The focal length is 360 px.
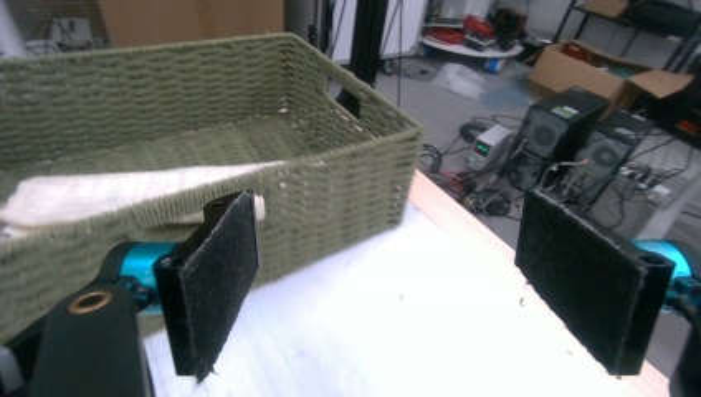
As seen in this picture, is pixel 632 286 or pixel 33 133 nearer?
pixel 632 286

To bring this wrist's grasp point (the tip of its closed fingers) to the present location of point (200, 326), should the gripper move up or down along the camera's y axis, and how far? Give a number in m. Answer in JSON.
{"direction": "down", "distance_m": 0.018}

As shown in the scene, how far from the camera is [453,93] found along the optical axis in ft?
7.608

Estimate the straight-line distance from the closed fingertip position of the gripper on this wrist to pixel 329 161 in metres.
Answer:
0.171

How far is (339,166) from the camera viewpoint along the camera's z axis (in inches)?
11.31

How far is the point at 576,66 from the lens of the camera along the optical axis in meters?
2.138

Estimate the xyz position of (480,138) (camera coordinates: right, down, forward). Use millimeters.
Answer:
(567, -260, 1563)

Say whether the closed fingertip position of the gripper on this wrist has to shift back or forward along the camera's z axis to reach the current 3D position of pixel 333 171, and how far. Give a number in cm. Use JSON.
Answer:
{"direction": "forward", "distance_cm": 17.5}

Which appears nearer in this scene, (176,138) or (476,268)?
(476,268)

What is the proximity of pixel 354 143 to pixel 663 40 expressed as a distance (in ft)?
9.703

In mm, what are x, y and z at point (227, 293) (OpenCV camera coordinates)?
(-28, 22, 83)

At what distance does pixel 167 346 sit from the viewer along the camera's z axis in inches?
10.61

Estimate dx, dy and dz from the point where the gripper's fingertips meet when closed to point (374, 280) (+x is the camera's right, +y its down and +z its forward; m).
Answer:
(0.014, 0.071, 0.226)

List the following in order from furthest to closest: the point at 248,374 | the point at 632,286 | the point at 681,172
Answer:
the point at 681,172 → the point at 248,374 → the point at 632,286

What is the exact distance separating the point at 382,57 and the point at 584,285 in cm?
239.2

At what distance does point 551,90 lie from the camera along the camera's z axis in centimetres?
230.1

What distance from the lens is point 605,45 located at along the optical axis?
8.622ft

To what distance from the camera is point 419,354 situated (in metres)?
0.289

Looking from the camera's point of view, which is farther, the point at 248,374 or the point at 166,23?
the point at 166,23

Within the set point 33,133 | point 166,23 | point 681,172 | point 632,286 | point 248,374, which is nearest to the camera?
point 632,286

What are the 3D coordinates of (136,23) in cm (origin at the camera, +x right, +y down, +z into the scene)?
(-88.3, -71.8, 147.2)

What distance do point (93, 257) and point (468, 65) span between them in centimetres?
284.0

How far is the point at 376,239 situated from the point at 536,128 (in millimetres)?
1308

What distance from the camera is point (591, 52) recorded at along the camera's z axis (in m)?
2.299

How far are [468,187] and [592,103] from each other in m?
0.615

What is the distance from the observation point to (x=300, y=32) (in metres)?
2.188

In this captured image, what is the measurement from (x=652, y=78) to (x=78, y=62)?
2.666m
